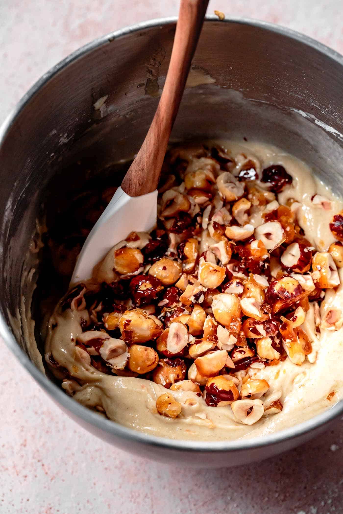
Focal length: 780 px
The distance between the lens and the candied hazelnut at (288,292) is 39.7 cm.
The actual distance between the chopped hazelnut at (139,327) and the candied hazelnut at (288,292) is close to 7.8 cm.
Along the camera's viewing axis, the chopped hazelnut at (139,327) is 39.4 cm out.
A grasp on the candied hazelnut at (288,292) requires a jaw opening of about 1.5 cm.
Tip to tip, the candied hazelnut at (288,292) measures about 2.5 cm.
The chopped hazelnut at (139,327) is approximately 1.7 cm in width.
